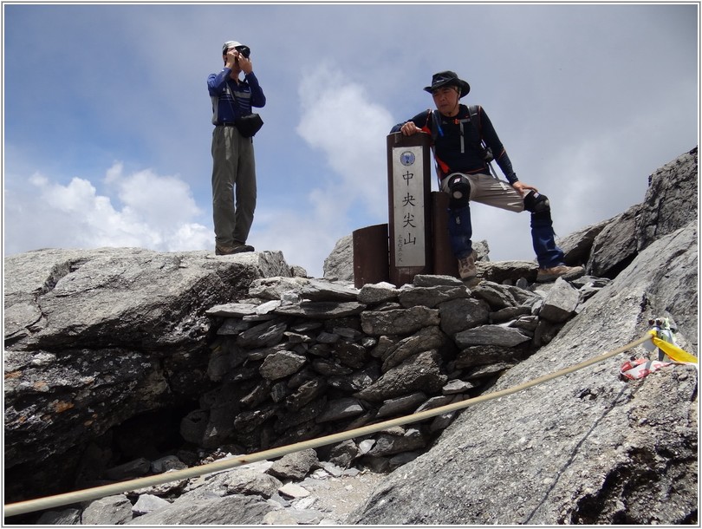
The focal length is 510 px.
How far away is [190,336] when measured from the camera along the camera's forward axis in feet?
21.9

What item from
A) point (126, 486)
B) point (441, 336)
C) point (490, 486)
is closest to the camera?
point (126, 486)

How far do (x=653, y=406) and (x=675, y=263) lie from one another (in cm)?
226

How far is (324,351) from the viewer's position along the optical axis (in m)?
6.32

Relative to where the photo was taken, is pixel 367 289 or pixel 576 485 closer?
pixel 576 485

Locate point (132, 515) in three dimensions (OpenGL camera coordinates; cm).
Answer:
(-226, -259, -523)

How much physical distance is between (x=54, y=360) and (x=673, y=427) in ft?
20.1

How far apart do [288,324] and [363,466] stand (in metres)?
1.96

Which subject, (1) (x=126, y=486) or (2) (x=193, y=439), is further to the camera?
(2) (x=193, y=439)

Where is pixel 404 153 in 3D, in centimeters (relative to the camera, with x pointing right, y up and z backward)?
(78, 162, -740)

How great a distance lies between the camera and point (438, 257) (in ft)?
24.0

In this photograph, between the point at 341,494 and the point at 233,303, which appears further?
the point at 233,303

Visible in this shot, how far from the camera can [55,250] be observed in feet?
25.9

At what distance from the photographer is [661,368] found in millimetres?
3574

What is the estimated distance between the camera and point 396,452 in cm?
570

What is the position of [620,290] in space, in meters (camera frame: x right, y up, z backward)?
(2.78, -0.27, -5.22)

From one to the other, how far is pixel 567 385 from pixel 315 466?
301 cm

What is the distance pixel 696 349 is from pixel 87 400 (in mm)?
6211

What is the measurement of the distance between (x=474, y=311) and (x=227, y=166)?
487 centimetres

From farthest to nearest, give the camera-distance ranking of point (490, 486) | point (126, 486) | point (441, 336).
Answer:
point (441, 336)
point (490, 486)
point (126, 486)

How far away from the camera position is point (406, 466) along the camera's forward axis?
4.50 m

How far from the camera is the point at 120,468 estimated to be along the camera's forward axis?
6312 millimetres

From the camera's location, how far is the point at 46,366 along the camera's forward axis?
584 cm
